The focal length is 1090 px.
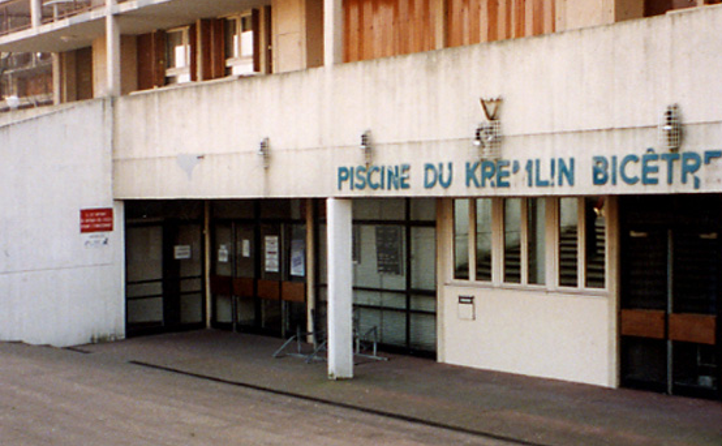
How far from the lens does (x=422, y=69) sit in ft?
47.2

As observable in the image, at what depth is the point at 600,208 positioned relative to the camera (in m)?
14.7

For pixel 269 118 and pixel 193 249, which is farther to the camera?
pixel 193 249

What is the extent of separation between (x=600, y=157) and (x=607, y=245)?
281cm

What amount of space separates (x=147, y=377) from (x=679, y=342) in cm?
753

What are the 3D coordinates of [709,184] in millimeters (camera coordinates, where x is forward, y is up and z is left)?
(10804, 385, -3493)

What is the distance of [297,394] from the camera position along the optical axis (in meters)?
14.6

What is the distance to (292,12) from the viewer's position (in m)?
19.4

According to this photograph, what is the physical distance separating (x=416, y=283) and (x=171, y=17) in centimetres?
793

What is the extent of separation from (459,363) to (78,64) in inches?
546

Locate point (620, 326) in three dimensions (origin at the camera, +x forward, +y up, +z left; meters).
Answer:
(14.44, -1.38, -3.47)

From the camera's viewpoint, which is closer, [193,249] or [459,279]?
[459,279]

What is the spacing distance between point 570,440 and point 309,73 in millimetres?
7281

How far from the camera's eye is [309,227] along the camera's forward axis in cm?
2004

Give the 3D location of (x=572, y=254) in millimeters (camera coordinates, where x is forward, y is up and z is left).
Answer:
(15136, -446, -2960)

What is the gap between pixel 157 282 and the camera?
22.1 metres

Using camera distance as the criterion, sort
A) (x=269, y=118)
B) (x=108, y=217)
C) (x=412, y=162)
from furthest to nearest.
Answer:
1. (x=108, y=217)
2. (x=269, y=118)
3. (x=412, y=162)

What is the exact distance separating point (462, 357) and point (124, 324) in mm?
7611

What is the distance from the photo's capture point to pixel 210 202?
888 inches

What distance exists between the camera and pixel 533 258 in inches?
619

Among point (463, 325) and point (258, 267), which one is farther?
point (258, 267)

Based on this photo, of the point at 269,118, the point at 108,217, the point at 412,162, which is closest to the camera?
the point at 412,162

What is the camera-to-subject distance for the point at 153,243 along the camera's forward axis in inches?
867
